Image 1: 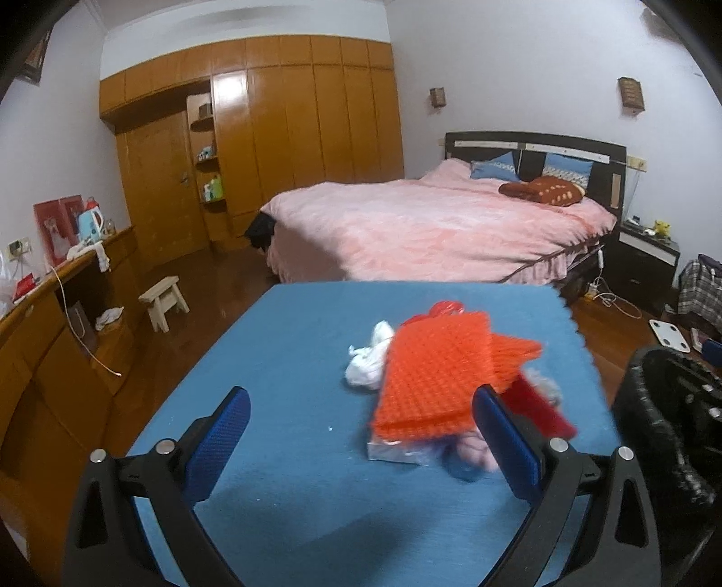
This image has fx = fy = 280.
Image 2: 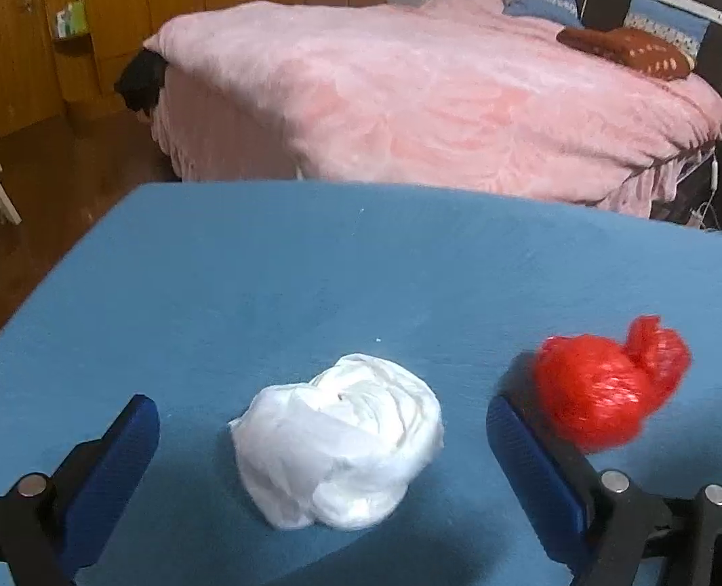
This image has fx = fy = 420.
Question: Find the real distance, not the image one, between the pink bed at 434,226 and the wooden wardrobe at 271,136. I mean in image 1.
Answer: about 261 centimeters

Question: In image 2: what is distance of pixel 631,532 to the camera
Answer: about 5 centimeters

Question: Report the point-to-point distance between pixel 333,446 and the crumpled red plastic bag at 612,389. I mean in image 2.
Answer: about 11 centimeters

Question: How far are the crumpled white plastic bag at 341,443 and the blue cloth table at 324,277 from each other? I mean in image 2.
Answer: about 13 centimeters

